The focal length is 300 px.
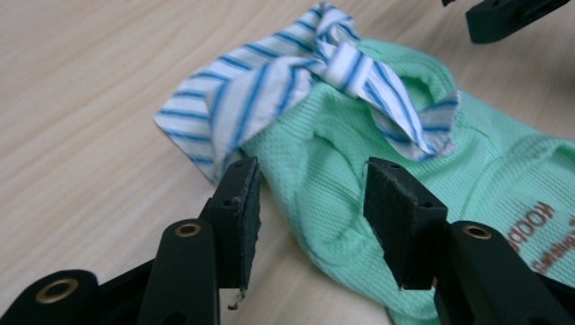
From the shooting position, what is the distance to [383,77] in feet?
0.483

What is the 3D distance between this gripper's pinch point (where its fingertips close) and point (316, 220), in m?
0.052

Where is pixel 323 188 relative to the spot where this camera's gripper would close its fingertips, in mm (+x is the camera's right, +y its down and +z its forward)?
(11, 7, 53)

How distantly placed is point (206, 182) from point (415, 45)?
0.190 m

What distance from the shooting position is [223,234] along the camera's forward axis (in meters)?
0.073

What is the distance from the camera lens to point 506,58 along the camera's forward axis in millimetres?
234

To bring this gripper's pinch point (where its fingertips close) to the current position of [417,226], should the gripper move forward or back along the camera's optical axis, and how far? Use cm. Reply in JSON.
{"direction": "back", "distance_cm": 4.3}

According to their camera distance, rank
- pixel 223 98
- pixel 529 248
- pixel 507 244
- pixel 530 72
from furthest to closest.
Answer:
pixel 530 72 → pixel 529 248 → pixel 223 98 → pixel 507 244

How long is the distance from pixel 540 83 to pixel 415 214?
23.9 cm

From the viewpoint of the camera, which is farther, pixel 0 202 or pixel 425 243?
pixel 0 202

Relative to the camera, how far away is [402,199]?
76mm

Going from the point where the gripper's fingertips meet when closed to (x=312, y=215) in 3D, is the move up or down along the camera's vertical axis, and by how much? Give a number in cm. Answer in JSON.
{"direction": "down", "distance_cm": 2.2}

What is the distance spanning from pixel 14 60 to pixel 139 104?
3.37 inches

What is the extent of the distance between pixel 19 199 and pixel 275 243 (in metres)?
0.131

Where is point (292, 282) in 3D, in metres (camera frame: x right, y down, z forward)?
(0.002, 0.059, 0.145)

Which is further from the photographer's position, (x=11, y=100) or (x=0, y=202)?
(x=11, y=100)

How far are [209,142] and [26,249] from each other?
0.100 meters

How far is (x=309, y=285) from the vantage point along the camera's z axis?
0.145 metres

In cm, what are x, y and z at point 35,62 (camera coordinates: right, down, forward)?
(-15.9, -6.3, 18.4)

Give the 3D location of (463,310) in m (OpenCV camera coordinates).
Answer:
(0.036, 0.030, 0.060)

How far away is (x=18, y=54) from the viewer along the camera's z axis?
0.608 ft

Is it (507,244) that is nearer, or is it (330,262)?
(507,244)

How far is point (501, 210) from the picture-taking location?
17.5cm

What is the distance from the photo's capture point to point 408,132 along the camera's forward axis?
0.474ft

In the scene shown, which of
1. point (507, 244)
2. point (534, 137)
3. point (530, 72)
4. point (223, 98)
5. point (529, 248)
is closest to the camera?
point (507, 244)

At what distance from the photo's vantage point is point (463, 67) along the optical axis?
0.737 feet

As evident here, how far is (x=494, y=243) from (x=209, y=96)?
0.117 meters
